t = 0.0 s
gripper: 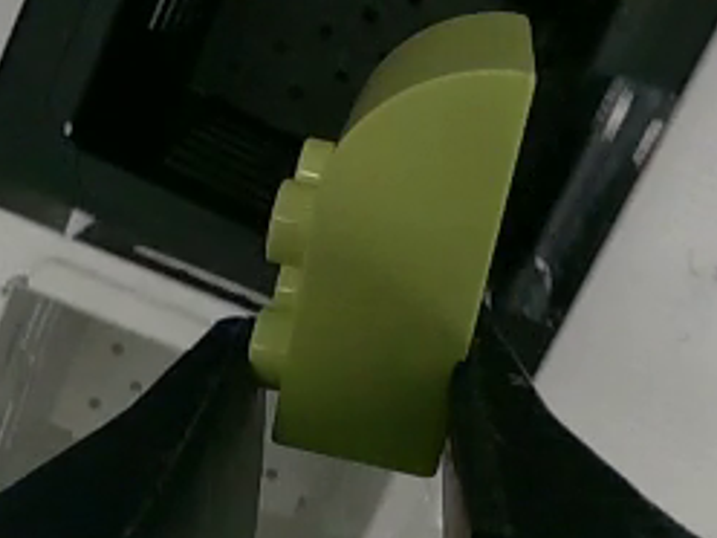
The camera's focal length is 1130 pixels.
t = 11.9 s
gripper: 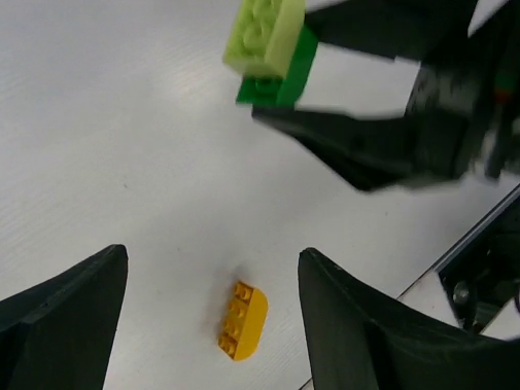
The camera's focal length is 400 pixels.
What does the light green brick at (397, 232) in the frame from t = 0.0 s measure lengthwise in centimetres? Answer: 5.1
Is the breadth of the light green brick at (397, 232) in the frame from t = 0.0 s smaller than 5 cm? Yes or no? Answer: yes
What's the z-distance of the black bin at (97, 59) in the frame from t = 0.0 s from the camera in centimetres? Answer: 19.0
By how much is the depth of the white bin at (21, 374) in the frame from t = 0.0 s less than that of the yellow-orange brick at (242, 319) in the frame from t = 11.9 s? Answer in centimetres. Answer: 13.4
